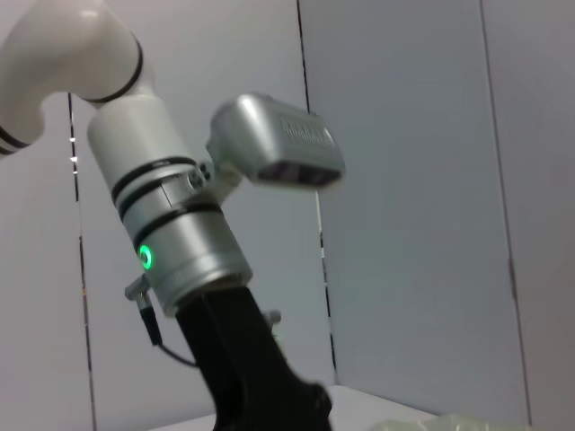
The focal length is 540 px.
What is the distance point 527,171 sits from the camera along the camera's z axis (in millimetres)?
619

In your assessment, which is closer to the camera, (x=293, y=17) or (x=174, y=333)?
(x=174, y=333)

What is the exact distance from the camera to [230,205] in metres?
0.936

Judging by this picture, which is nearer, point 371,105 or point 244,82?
point 371,105

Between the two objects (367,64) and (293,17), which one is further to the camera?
(293,17)

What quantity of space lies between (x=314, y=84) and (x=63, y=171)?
45.9 centimetres

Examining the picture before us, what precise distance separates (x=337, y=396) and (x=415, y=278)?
0.256 meters

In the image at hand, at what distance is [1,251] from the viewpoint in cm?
78.6

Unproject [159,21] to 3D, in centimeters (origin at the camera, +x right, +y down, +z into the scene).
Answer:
(-22.6, -32.9, 92.1)

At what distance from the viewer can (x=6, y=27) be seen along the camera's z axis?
32.80 inches

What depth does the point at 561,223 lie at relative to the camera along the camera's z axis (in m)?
0.585

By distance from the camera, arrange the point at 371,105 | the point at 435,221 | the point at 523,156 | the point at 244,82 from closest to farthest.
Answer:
the point at 523,156 < the point at 435,221 < the point at 371,105 < the point at 244,82

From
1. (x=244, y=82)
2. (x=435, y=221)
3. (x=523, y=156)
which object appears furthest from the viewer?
(x=244, y=82)

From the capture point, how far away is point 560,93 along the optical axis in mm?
580

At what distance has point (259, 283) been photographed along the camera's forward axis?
94.4cm

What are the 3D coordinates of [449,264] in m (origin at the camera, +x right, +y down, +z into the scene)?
(0.208, 0.063, 0.728)

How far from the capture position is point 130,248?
0.864 metres

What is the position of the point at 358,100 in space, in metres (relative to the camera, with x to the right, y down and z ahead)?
(0.106, -0.191, 0.889)

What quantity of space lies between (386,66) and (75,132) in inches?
19.21

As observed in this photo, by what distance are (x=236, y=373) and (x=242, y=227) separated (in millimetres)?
626

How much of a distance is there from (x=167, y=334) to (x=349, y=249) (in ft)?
1.081

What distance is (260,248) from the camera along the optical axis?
95.1cm

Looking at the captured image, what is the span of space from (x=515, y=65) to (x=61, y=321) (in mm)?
707
